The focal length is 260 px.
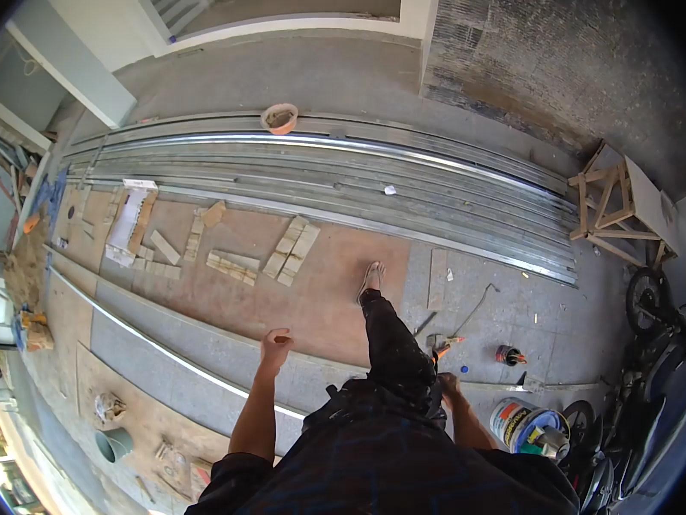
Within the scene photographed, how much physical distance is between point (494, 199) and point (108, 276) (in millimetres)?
2799

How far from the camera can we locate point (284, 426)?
125.0cm

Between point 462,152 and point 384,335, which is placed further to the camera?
point 462,152

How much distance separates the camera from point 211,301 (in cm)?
140.2

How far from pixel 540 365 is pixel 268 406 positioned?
5.270 feet

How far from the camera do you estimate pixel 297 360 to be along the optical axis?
1315 millimetres

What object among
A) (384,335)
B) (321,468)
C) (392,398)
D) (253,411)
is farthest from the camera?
(384,335)

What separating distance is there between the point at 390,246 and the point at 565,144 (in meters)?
1.612

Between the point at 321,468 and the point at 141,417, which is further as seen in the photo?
the point at 141,417

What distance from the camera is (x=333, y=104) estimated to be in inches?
64.11

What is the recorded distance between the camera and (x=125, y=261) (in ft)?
4.785

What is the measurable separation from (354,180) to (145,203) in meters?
1.545

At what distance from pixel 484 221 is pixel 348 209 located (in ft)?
2.637

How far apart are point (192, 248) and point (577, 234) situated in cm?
249.5

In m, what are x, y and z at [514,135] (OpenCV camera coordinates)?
(1.233, -0.878, 1.446)

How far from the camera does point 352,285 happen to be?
4.418 feet

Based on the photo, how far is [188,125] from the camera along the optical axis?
1717 millimetres

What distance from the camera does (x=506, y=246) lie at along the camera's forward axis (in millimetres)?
1327

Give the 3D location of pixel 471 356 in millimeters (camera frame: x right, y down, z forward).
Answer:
(715, 540, 1269)

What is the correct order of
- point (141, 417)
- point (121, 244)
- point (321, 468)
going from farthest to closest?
point (121, 244) → point (141, 417) → point (321, 468)

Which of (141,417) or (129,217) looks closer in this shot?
(141,417)

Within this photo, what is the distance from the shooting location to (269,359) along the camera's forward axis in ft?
1.770

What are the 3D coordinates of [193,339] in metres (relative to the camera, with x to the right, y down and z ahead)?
(-0.913, 0.501, 1.369)
